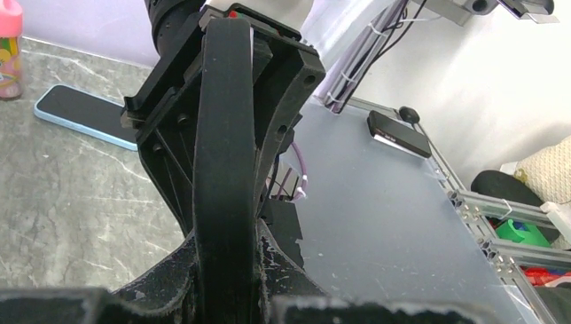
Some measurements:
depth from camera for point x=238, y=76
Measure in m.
0.089 metres
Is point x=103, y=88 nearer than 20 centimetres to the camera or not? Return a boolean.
False
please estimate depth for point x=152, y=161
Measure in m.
0.218 metres
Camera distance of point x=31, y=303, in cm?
3.2 centimetres
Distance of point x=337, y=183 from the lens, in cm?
66.9 centimetres
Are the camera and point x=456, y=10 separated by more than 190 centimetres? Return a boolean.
False
